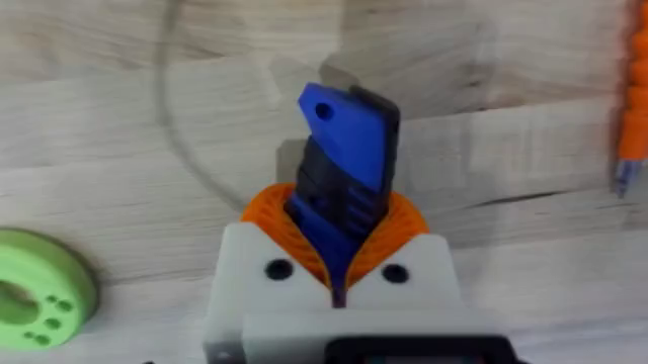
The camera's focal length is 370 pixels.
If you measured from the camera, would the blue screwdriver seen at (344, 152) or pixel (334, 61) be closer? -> blue screwdriver seen at (344, 152)
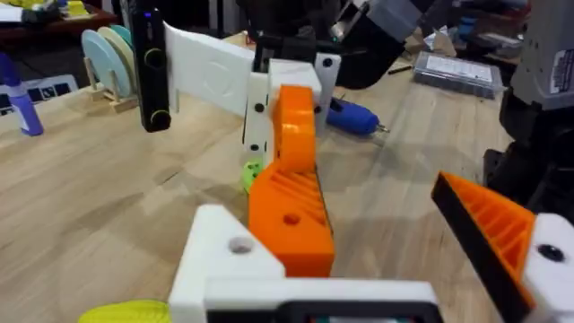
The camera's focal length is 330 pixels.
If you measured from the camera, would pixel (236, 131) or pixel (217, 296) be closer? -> pixel (217, 296)
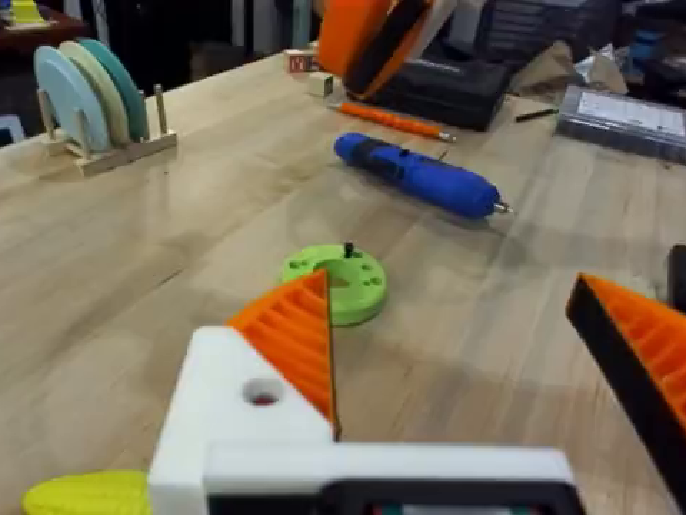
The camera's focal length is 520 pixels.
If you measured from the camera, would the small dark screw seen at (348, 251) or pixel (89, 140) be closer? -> small dark screw seen at (348, 251)
